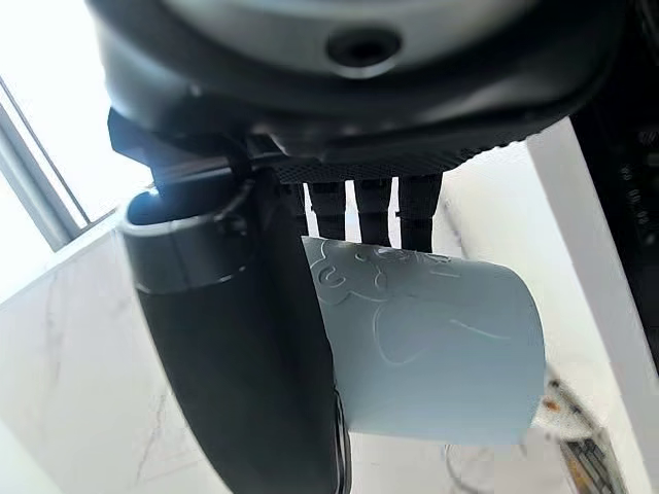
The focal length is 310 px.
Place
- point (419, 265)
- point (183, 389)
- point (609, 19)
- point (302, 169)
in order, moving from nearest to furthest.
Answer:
point (609, 19) < point (183, 389) < point (302, 169) < point (419, 265)

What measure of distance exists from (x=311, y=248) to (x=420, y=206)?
0.058m

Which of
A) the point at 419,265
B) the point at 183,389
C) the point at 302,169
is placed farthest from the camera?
the point at 419,265

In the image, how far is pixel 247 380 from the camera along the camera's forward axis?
0.213 ft

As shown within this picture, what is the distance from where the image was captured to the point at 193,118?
5.1 cm

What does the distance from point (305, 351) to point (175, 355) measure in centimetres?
2.7

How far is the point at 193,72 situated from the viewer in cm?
4.5

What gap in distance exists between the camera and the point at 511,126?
0.054 m

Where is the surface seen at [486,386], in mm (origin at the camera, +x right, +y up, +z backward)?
(51, -41, -101)

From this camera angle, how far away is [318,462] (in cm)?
7.9

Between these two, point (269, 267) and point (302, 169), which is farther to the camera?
point (302, 169)

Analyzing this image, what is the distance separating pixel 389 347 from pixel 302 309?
4.0 cm

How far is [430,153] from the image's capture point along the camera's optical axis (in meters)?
0.063

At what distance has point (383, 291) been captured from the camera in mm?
104

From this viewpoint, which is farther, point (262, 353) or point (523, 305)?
point (523, 305)

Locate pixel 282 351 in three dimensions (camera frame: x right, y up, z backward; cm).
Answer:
(-1.0, -2.0, -6.7)

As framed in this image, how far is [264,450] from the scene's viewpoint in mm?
71

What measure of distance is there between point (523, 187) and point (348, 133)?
0.371 meters

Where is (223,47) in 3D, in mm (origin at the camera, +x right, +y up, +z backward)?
(-15, 30, -43)

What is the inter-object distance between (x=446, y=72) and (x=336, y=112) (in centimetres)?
1.7

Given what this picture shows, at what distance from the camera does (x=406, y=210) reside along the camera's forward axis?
143mm

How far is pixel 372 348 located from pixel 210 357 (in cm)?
5.1
